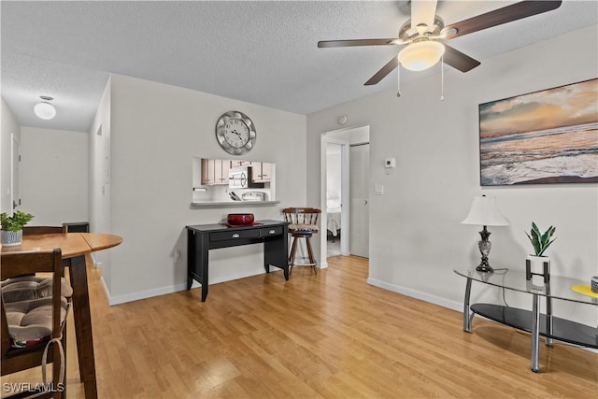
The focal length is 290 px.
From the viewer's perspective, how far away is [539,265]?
2.14m

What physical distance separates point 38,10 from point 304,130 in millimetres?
3219

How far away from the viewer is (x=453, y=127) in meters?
2.87

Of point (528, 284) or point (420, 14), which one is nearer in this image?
point (420, 14)

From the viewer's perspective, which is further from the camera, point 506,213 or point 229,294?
point 229,294

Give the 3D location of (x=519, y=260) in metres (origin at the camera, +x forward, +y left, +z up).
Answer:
(2.47, -1.85, -0.51)

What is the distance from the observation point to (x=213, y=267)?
3646mm

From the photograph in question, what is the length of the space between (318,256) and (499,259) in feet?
7.80

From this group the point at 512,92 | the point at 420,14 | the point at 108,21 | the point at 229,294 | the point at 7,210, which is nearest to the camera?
the point at 420,14

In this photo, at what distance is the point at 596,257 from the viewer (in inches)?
83.0

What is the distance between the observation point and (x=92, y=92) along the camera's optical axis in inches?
139

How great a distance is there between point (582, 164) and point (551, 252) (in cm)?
69

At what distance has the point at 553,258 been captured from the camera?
228cm

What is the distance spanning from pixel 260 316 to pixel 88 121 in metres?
4.56

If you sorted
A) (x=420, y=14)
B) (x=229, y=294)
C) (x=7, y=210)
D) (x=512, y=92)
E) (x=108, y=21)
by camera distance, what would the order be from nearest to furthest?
1. (x=420, y=14)
2. (x=108, y=21)
3. (x=512, y=92)
4. (x=229, y=294)
5. (x=7, y=210)

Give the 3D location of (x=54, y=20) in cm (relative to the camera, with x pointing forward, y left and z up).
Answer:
(204, 170, 125)

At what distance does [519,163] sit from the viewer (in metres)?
2.46

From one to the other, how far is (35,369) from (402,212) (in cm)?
332

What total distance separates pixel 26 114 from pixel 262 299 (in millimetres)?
4659

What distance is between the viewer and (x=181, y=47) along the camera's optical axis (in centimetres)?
243

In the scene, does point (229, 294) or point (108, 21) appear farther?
point (229, 294)

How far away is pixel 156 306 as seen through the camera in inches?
115

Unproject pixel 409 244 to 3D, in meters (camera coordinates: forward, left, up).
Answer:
(3.25, -1.22, -0.50)
